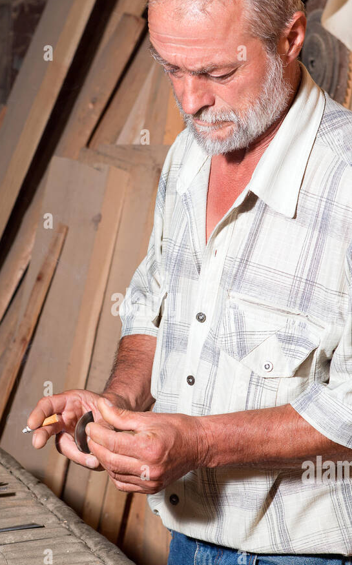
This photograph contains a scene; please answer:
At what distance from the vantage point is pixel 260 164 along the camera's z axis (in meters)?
1.56

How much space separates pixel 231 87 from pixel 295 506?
31.8 inches

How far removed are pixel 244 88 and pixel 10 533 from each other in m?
1.11

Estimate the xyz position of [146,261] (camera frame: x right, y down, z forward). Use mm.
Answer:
(-71, -51, 1950)

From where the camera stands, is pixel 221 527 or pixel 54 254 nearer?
pixel 221 527

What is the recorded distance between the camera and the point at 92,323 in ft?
9.73

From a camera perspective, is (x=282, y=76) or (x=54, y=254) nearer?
(x=282, y=76)

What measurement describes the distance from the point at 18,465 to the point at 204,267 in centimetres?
97

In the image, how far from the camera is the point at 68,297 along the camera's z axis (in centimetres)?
316

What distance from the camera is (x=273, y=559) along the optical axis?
1587mm

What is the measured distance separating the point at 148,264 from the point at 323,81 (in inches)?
38.7

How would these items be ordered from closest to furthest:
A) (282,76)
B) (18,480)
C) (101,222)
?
(282,76)
(18,480)
(101,222)

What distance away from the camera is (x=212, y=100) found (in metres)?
1.50

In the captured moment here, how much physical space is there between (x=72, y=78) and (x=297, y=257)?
237 centimetres

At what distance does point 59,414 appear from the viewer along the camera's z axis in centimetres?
172

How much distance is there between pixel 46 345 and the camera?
10.6ft

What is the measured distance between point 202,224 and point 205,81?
1.12 feet

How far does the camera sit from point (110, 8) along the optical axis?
3.55m

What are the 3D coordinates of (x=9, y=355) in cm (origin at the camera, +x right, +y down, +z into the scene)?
(-71, 31, 341)

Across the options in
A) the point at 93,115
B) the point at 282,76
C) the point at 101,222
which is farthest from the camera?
the point at 93,115

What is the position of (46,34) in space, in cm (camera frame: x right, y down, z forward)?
(-59, -113, 372)

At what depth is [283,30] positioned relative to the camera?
149cm
